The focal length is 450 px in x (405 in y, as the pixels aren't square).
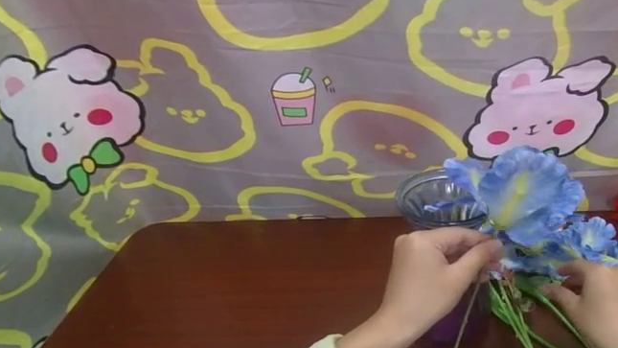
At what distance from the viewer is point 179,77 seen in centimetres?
64.6

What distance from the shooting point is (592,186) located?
2.059 ft

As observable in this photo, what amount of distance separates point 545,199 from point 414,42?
0.284 metres

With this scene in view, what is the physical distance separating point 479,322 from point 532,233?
0.148m

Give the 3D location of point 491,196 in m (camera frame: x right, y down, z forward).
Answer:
(0.141, 0.018, 0.335)

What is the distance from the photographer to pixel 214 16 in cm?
55.8

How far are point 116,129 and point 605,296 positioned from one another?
0.670 metres

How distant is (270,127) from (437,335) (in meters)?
0.373

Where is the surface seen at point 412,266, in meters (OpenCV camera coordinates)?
(0.078, 0.078, 0.336)

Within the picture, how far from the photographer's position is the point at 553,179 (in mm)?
315

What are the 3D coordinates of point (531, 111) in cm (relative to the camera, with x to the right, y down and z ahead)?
(28.7, -9.4, 56.1)

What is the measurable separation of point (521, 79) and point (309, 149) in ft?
0.989

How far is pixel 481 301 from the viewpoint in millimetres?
542

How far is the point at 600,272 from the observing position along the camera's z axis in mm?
351

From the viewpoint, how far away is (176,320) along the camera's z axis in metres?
0.626

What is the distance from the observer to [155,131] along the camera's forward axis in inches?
28.51

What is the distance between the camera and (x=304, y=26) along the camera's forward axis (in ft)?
1.846
